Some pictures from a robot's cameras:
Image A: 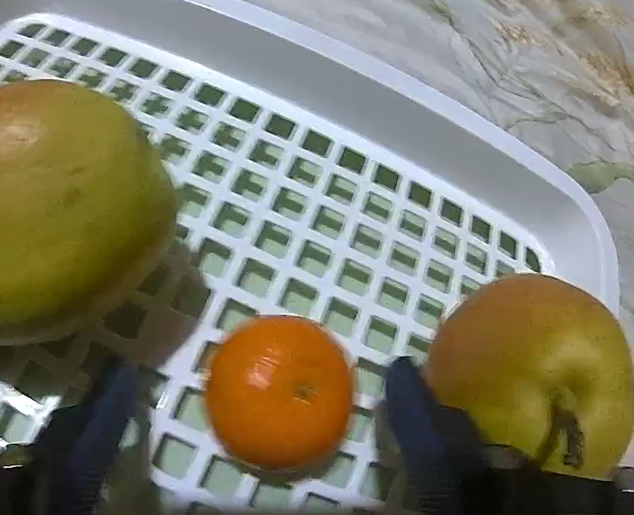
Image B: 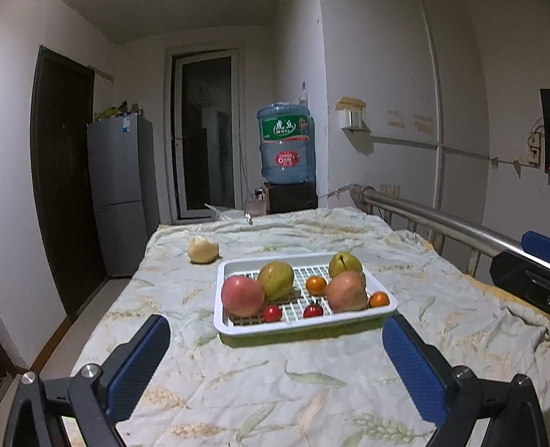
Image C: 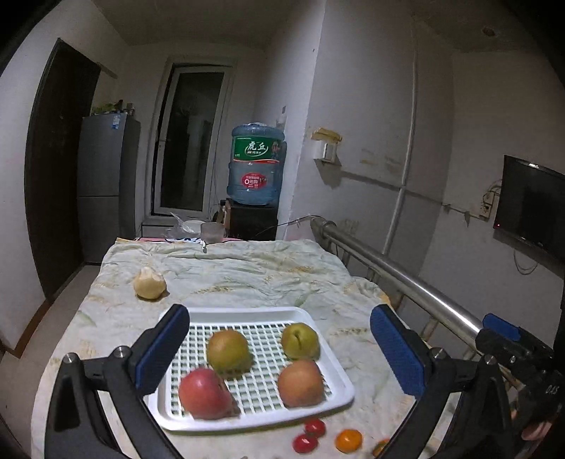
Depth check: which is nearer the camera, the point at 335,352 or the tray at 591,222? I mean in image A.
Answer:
point at 335,352
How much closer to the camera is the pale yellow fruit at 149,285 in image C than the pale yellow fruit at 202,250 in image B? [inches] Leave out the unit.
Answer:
8.1
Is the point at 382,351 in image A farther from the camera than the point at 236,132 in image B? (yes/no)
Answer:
No.
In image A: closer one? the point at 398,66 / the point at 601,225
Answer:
point at 601,225
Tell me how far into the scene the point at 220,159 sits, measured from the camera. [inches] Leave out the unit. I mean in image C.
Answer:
88.2
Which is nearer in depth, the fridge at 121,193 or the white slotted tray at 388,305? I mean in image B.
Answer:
white slotted tray
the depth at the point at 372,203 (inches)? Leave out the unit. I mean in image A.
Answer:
6.9
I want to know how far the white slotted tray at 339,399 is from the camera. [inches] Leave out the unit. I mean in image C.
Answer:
10.5
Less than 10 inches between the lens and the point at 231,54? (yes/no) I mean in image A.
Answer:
Yes.
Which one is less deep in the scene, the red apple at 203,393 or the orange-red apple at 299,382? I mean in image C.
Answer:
red apple
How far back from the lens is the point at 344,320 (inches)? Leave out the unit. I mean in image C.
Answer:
19.2
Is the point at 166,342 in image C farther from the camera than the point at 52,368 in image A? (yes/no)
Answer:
No.
